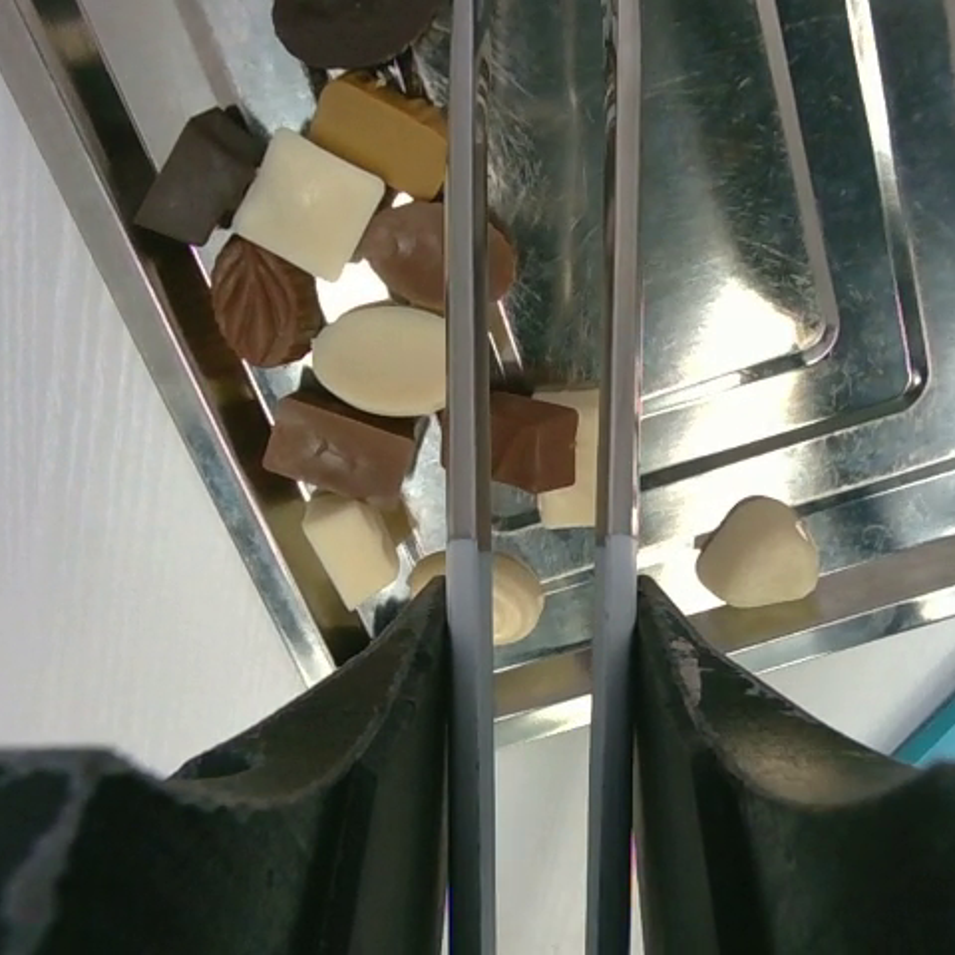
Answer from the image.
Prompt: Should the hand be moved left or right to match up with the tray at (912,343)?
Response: Right, I think.

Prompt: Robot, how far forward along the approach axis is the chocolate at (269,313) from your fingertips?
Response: That'd be 85 mm.

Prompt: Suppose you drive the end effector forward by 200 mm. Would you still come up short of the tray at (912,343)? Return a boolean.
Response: false

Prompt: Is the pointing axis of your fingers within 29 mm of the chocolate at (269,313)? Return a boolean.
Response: false

